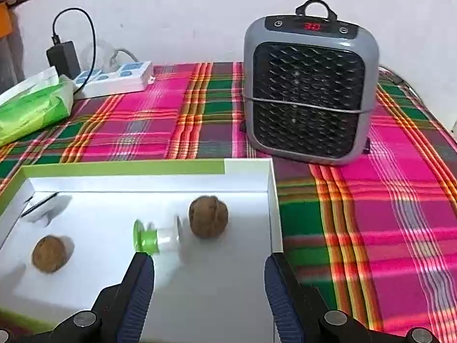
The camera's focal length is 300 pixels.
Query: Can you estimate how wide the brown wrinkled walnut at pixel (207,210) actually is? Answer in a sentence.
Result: It's about 2.7 centimeters across.
